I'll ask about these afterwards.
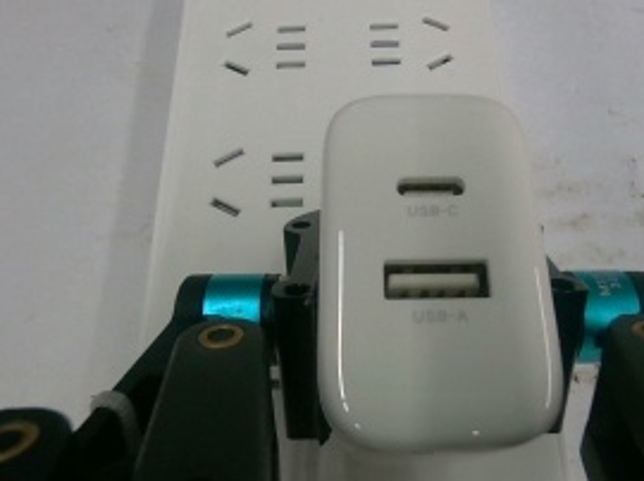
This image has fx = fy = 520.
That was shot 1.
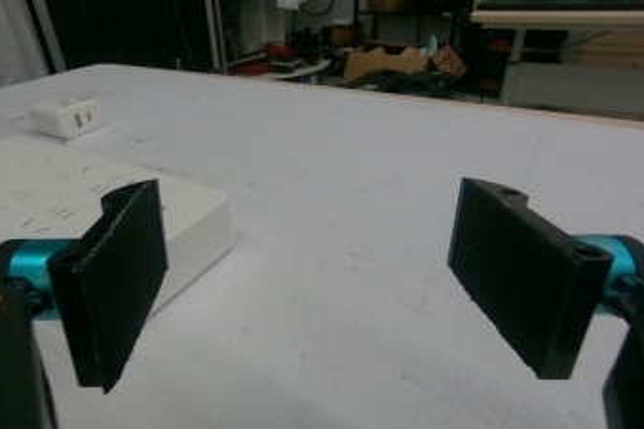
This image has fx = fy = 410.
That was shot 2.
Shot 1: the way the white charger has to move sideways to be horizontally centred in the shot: left.
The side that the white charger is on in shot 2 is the left.
